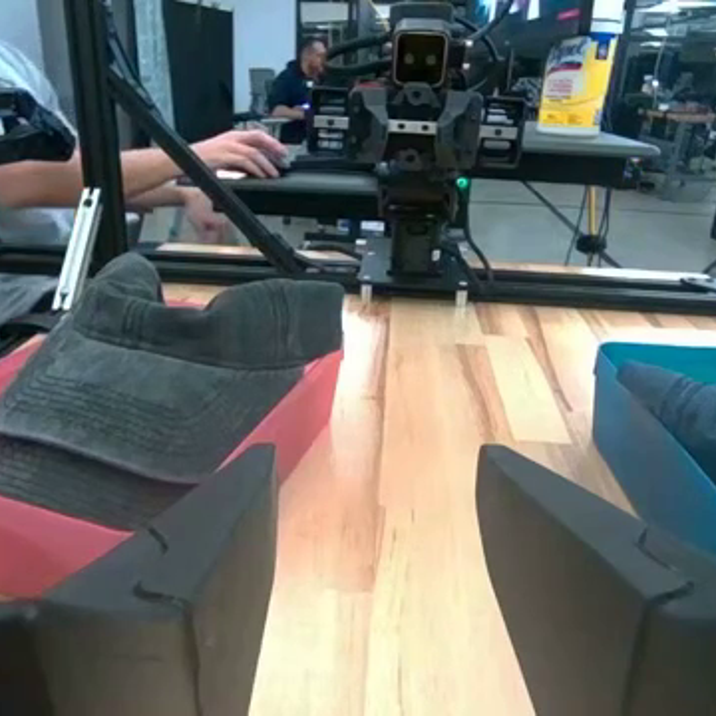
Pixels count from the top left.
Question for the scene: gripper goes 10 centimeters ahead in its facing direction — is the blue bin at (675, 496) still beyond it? yes
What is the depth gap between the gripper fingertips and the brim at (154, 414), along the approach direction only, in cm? 19.6 centimeters forward.
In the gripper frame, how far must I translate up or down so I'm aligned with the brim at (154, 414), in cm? Move 8.2 centimeters down.
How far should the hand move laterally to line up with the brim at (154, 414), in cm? I'd say 9.5 centimeters left.
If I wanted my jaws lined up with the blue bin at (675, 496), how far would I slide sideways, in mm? About 170 millimeters right.
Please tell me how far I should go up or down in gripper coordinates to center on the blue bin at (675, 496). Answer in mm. The gripper should go 125 millimeters down.
